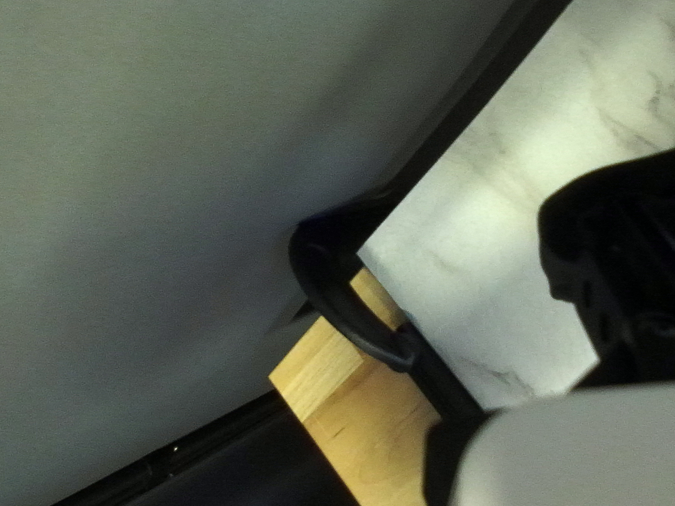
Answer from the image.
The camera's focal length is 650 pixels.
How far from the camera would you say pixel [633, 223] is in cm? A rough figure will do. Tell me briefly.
Along the camera's viewing axis, pixel [633, 223] is 13 cm out.
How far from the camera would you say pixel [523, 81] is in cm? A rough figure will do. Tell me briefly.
Along the camera's viewing axis, pixel [523, 81] is 35 cm out.
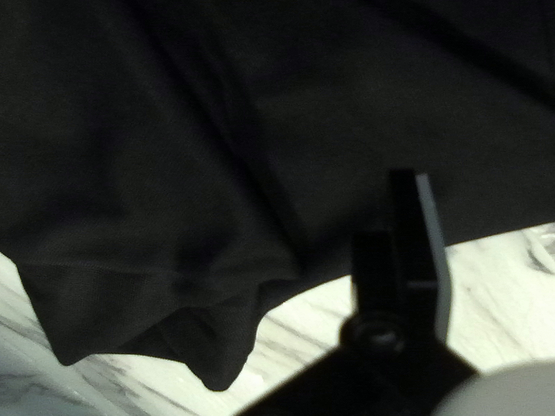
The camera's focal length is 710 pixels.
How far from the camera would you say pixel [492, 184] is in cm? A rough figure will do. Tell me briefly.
Along the camera's viewing axis, pixel [492, 184] is 18 cm out.
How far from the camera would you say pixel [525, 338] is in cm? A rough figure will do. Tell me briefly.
Along the camera's viewing axis, pixel [525, 338] is 24 cm out.
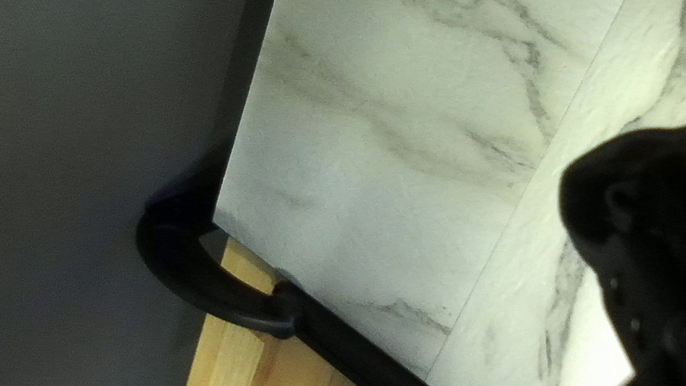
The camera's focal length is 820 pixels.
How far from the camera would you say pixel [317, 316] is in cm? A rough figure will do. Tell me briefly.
Along the camera's viewing axis, pixel [317, 316] is 45 cm out.
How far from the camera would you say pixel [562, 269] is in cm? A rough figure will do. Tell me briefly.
Along the camera's viewing axis, pixel [562, 269] is 36 cm out.
